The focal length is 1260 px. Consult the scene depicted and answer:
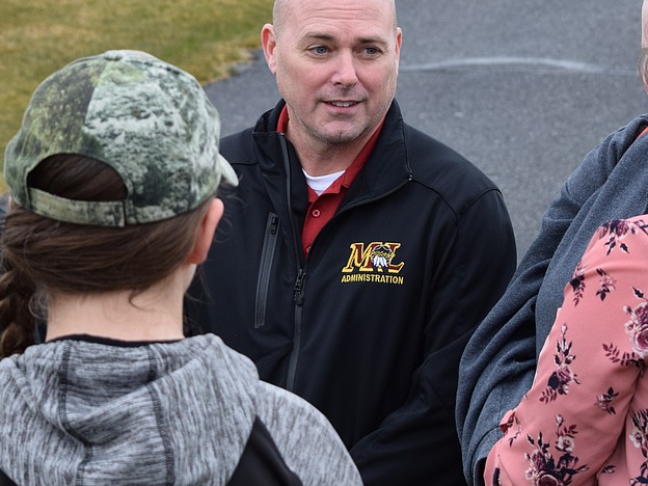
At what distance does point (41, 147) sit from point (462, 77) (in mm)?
7298

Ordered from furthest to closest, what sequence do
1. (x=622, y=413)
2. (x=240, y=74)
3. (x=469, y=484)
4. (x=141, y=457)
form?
1. (x=240, y=74)
2. (x=469, y=484)
3. (x=622, y=413)
4. (x=141, y=457)

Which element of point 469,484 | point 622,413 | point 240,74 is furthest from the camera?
point 240,74

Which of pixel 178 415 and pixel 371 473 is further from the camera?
pixel 371 473

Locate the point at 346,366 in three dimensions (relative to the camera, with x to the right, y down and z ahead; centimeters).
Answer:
(5, 28, 287)

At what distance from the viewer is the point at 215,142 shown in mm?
1762

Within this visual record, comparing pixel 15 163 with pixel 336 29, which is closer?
pixel 15 163

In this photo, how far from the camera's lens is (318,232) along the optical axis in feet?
9.71

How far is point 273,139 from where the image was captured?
10.1 ft

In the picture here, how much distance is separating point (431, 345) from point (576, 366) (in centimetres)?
90

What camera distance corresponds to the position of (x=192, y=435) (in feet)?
5.37

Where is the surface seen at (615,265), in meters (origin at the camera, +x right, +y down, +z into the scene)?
(0.47, 0.04, 2.01)

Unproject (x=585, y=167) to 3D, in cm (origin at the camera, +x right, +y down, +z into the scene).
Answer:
(57, -16, 271)

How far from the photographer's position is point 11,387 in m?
1.70

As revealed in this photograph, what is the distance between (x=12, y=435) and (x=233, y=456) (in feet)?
0.94

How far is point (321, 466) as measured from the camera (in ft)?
5.82

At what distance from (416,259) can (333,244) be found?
0.20m

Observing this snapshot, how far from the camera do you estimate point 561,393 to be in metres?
2.06

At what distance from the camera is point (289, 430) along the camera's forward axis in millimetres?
1757

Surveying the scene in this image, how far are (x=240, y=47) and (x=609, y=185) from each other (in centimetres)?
697

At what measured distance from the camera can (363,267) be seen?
2.88 m

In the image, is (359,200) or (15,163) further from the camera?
(359,200)

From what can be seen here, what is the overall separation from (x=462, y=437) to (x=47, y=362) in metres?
1.14
